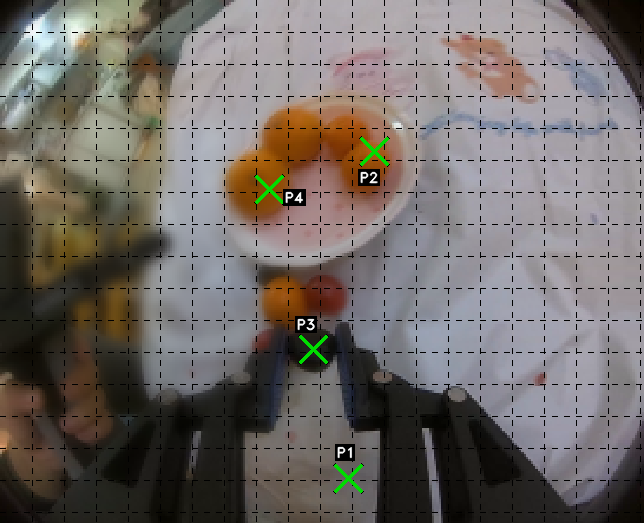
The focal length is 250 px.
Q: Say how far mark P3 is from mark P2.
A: 15.0 centimeters
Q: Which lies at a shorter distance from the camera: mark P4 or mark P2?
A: mark P2
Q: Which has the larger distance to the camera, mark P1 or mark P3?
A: mark P1
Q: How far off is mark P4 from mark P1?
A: 24.8 centimeters
